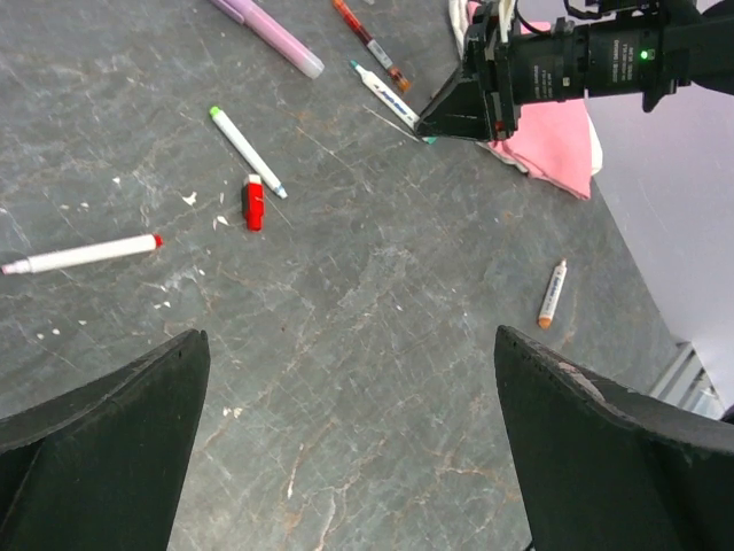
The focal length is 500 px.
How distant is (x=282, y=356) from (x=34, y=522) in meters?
0.27

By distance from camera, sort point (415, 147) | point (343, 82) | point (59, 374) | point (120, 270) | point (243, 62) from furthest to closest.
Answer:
point (415, 147) > point (343, 82) > point (243, 62) > point (120, 270) > point (59, 374)

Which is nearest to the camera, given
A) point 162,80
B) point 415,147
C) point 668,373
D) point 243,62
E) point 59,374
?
point 59,374

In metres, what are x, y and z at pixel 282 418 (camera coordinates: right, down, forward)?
(-0.055, 0.092, 0.319)

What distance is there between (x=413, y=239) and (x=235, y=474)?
0.25 m

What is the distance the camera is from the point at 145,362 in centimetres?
11.2

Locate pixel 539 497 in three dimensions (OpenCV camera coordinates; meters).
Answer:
(0.039, 0.050, 0.112)

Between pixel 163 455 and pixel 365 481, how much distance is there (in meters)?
0.26

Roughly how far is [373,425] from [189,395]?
24.7cm

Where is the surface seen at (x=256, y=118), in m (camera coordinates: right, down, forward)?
(-0.087, -0.123, 0.386)

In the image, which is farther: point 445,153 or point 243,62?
point 445,153

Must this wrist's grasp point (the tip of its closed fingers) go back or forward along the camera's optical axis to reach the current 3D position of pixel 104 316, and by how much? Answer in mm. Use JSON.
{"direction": "forward", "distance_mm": 126}

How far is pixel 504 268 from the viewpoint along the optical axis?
518 millimetres

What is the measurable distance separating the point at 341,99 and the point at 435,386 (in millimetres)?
267

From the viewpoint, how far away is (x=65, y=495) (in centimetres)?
7.4

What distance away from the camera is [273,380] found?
0.32 metres

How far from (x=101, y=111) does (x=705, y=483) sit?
354 millimetres

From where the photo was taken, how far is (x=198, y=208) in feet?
1.09

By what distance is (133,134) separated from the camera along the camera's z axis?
0.32 metres

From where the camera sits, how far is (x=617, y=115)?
0.72m

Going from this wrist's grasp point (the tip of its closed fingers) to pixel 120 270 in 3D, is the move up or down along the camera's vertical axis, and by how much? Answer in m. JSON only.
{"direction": "up", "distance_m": 0.022}

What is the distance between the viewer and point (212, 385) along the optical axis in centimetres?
30.0

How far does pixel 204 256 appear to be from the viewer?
1.060 ft

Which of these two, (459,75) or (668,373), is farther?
(668,373)

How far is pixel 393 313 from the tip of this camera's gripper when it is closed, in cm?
25.8

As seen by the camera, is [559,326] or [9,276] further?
[559,326]

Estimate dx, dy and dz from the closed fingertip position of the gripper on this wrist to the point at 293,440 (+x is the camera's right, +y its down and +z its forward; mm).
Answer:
(-43, 87, 170)
